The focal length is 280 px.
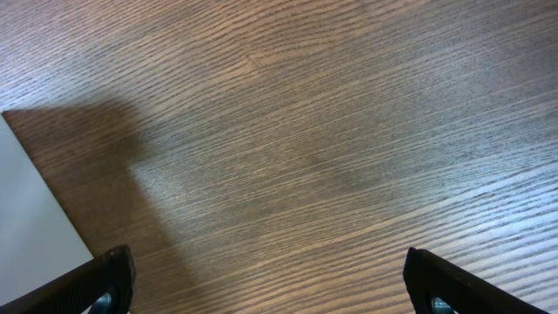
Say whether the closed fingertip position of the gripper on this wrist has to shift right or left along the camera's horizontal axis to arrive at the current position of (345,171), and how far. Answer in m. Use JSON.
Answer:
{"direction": "right", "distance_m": 0.045}

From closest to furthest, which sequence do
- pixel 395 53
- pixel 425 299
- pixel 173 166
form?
pixel 425 299, pixel 395 53, pixel 173 166

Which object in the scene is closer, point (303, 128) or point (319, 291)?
point (303, 128)

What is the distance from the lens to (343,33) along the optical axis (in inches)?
6.63

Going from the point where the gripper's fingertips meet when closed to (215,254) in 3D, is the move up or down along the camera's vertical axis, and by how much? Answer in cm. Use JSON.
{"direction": "down", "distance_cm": 3.6}

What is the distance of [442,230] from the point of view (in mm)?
189

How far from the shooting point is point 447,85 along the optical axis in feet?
0.560

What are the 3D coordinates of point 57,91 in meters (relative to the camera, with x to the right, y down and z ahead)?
(-0.146, -0.043, 0.186)

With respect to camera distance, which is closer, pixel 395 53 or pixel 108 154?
pixel 395 53

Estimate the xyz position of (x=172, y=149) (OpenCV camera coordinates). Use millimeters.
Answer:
(-70, -4, 189)

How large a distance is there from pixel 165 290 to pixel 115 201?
75 millimetres

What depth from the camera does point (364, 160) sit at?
0.599 feet

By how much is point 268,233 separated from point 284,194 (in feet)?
0.100

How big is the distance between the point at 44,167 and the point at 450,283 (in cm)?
24.4

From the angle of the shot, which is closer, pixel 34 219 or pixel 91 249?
pixel 34 219

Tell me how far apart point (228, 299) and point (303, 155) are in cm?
12.2

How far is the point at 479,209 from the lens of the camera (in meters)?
0.184

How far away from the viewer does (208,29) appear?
173 millimetres

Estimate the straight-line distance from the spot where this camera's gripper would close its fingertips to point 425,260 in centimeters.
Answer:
4.6

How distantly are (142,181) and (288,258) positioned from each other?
11.5 centimetres

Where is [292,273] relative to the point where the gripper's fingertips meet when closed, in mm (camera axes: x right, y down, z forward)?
(12, 49, 107)

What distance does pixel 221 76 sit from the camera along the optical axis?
6.99 inches

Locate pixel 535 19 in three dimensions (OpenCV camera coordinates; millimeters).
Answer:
(148, -78, 161)

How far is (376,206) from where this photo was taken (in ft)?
0.617

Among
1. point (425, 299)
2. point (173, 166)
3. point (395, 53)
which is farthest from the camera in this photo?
point (173, 166)

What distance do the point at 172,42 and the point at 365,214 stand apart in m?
0.167

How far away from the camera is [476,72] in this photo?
0.168 metres
